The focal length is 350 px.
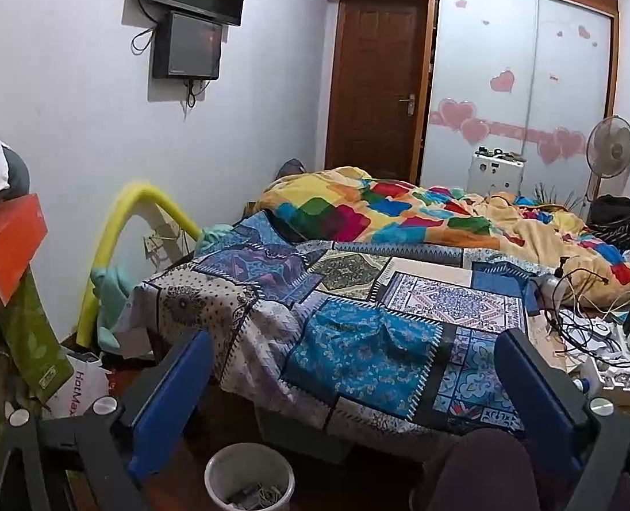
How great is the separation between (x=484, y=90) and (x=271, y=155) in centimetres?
160.1

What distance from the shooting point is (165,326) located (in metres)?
0.688

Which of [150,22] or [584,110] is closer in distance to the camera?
[150,22]

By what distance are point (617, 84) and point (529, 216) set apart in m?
1.655

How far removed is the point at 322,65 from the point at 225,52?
1612 mm

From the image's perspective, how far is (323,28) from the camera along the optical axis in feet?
8.961

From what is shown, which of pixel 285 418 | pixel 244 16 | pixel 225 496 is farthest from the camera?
pixel 244 16

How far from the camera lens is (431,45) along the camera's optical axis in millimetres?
2073

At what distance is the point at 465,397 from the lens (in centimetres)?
54.7

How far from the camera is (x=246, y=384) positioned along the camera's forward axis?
613mm

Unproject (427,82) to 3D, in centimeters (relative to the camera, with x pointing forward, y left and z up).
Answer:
(218.5, -77.2, 121.6)

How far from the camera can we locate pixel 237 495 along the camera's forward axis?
679 millimetres

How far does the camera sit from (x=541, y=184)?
2.189 m

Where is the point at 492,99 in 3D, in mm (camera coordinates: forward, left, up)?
(2091, -1241, 1106)

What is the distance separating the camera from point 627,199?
118.6 cm

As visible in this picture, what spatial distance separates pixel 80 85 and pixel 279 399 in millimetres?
1115

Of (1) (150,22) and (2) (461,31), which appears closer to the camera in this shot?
(1) (150,22)

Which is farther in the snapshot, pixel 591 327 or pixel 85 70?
pixel 85 70

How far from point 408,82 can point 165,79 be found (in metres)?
2.232

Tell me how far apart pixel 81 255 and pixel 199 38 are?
100.1cm

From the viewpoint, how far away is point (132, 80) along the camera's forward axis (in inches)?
43.07

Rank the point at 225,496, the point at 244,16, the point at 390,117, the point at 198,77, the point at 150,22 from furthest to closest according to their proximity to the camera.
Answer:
the point at 390,117 → the point at 244,16 → the point at 198,77 → the point at 150,22 → the point at 225,496

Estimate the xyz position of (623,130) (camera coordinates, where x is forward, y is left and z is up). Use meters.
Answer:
(1.436, -1.865, 0.745)
